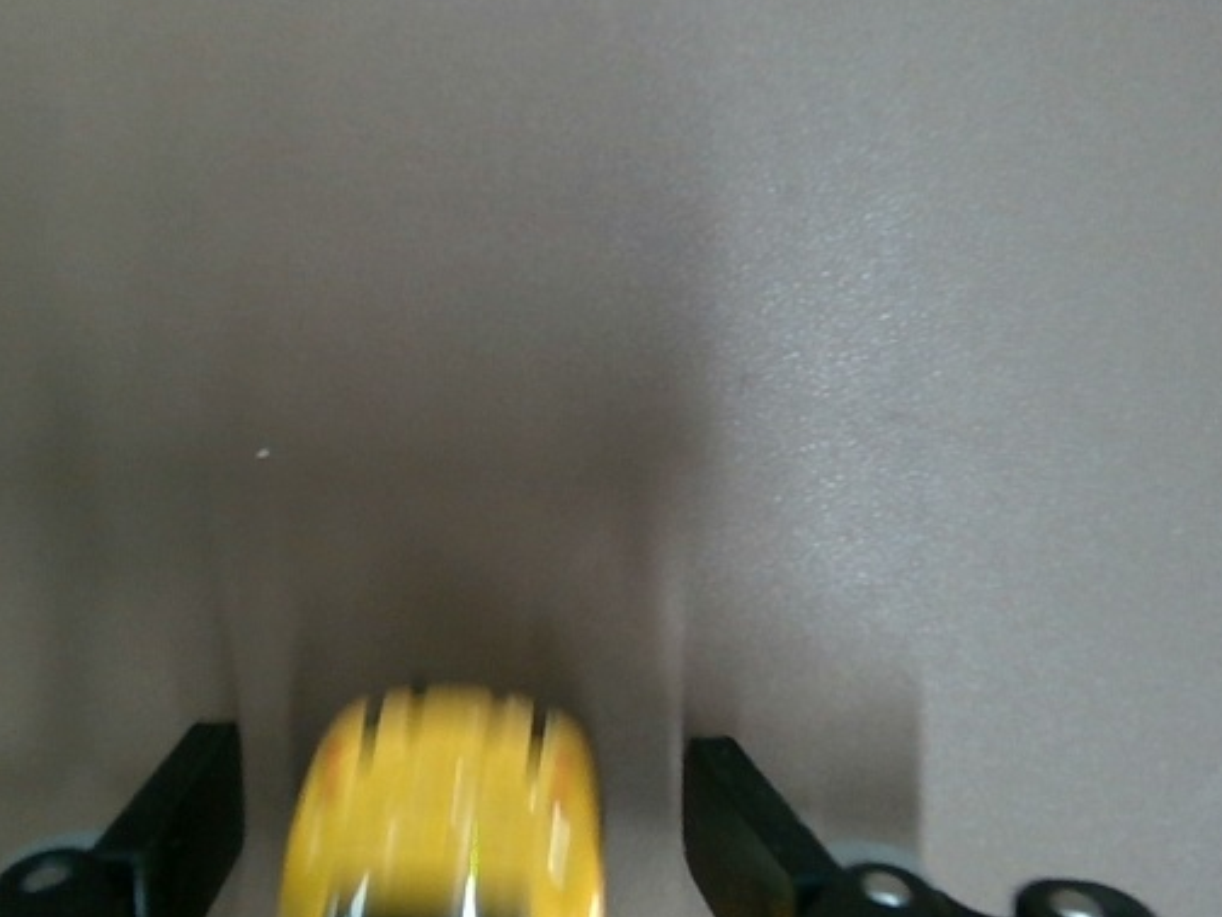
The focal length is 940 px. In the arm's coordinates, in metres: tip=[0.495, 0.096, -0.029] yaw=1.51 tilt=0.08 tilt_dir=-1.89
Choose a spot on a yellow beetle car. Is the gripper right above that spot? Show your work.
Yellow beetle car: pixel (442, 850)
Where the gripper would land: (469, 754)
Offset right in the image ≈ 0.004 m
Offset up in the image ≈ 0.010 m, after correcting for the viewing angle (in raw pixels, the point is below the landing spot)
Image right, in the arm's axes = (cos(yaw), sin(yaw)) = (cos(1.51), sin(1.51)) = (0.061, 0.998)
Image up, in the arm's axes = (-sin(yaw), cos(yaw)) = (-0.998, 0.061)
Move = offset right × image right + offset up × image up = 0.004 × (0.061, 0.998) + 0.010 × (-0.998, 0.061) = (-0.010, 0.005) m
New position = tip + move = (0.495, 0.096) + (-0.010, 0.005) = (0.485, 0.101) m
Distance to move = √((-0.010)² + 0.005²) = 0.011 m
Lined up (within 0.02 m)? 0.011 < 0.02, so yes
